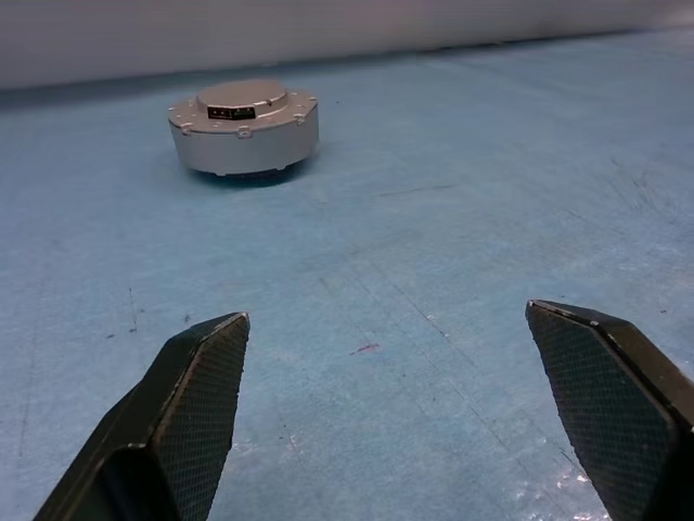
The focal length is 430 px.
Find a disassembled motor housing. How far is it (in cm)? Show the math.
Pixel: (254, 125)
Endpoints: (172, 133), (317, 120)
Span in the image = √((317 − 172)² + (133 − 120)²) = 146 px
Actual span ≈ 8.8 cm
Depth = focal length × actual span / span in the image = 430 × 8.8 / 146 = 25.9 cm
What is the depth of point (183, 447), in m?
0.068
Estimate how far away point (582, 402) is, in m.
0.082
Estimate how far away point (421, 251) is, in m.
0.208
